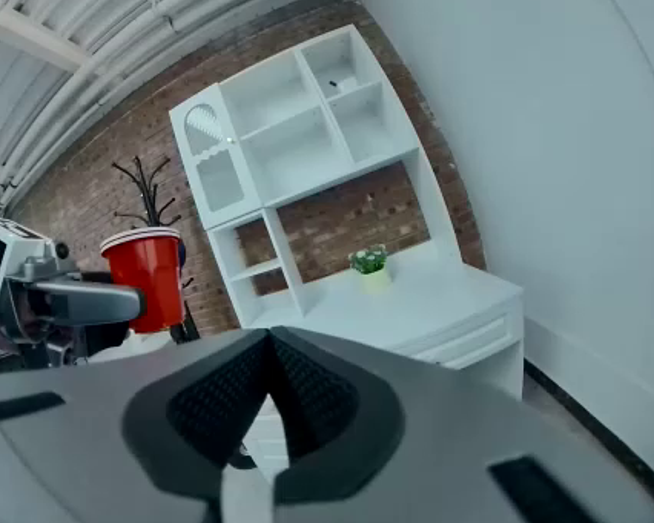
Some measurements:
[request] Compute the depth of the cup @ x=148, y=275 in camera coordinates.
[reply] 15.0 cm.
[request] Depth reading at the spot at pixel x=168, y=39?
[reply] 79.1 cm.
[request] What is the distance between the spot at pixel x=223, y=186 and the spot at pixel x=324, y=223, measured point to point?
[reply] 57.7 cm.
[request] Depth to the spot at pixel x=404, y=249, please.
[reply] 129.7 cm.
